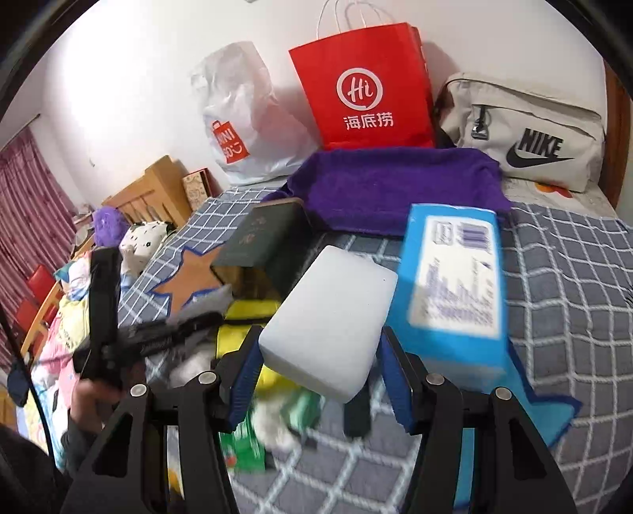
Query: How far is the spot at pixel [148, 198] away from the spot at pixel [321, 291]?
A: 247 centimetres
B: 129 centimetres
Result: B
Query: Tell me the distance from the viewpoint to the spot at pixel [277, 165].
A: 161 centimetres
B: 48 centimetres
C: 295 centimetres
D: 87 centimetres
Result: B
Query: distance the spot at pixel [277, 165] and the spot at pixel [287, 248]
A: 55 centimetres
B: 29 centimetres
Result: B
Query: Where along the depth axis is the spot at pixel [148, 198], counting from the camera?
A: 50 centimetres
B: 98 centimetres
C: 70 centimetres
D: 36 centimetres
Result: B
Query: Has the spot at pixel [392, 107] got more than 50 centimetres of space between it and the camera?
A: Yes
B: No
Result: B
